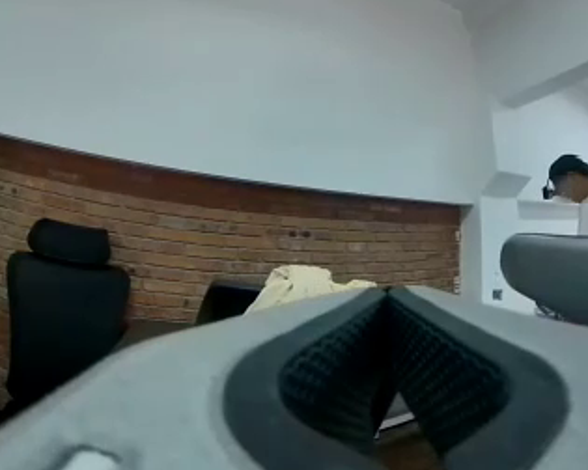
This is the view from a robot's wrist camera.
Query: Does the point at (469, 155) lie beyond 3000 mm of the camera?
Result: No
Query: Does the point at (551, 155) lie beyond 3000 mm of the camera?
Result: No
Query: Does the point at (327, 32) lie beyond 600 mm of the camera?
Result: Yes
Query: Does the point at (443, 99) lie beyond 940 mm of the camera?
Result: Yes
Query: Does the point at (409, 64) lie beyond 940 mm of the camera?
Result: Yes
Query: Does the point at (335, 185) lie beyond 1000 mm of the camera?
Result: Yes
